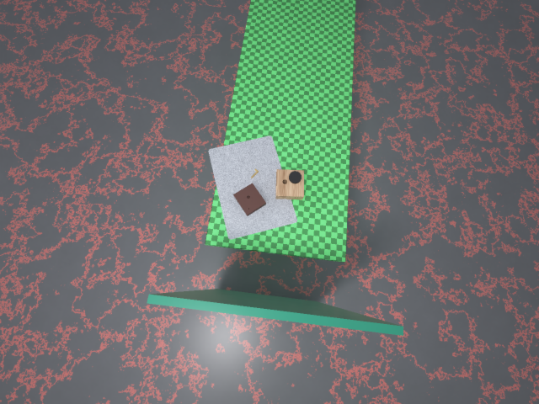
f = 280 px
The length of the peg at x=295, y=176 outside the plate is 1.0 centimetres.
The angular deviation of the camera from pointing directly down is 17°.
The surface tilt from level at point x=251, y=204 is 1°.
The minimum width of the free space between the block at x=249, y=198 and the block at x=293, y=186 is 4.8 centimetres.
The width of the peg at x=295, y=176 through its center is 5.3 centimetres.
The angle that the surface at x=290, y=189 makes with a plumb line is 90°.
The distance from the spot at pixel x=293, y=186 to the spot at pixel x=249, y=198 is 18.9 centimetres.
